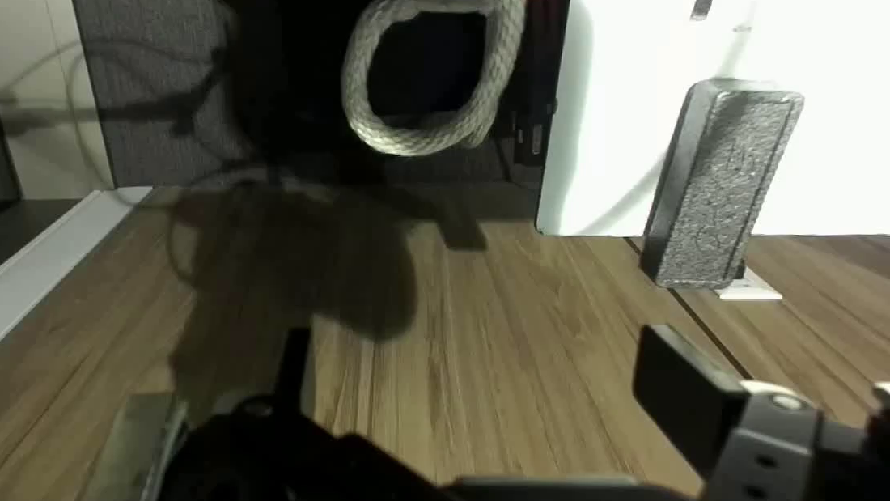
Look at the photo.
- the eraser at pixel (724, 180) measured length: 134 mm
